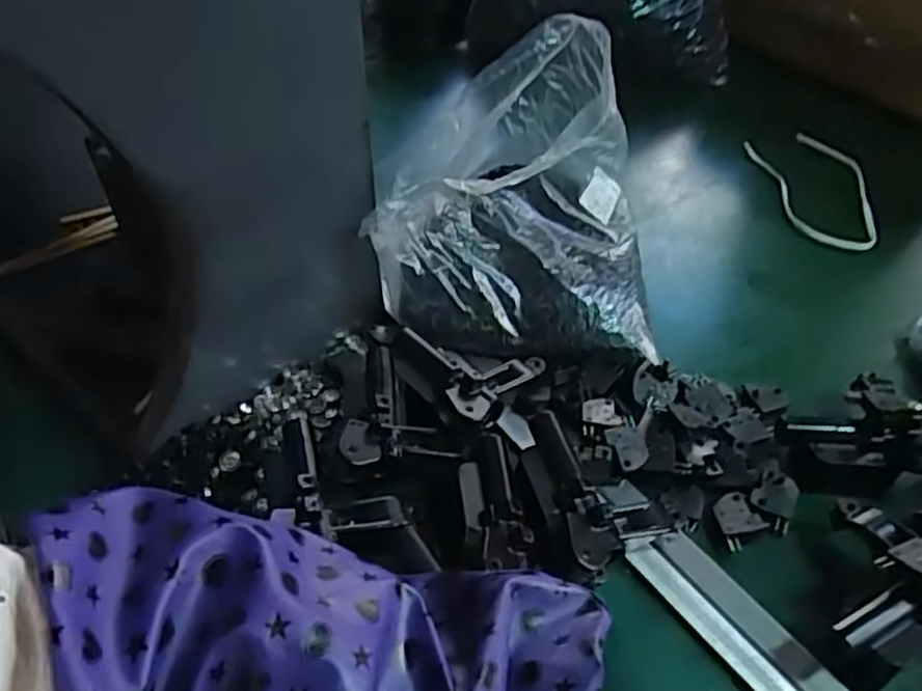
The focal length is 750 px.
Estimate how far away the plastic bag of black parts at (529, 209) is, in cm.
49.0
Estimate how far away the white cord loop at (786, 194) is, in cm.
68.9
